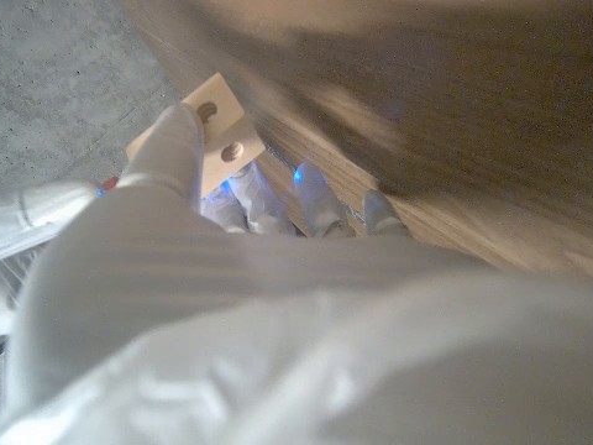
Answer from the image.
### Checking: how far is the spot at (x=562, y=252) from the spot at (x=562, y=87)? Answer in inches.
approximately 2.7 inches

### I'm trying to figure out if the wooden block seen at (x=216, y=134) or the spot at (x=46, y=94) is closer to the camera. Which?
the wooden block seen at (x=216, y=134)

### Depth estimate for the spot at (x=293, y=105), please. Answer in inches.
approximately 9.1 inches

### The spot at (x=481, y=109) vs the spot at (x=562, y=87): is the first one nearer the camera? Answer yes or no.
no

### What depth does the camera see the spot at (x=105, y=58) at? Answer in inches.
approximately 23.5 inches

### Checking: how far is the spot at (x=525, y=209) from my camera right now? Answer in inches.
approximately 4.8 inches

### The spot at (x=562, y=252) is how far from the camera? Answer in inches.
approximately 4.8 inches

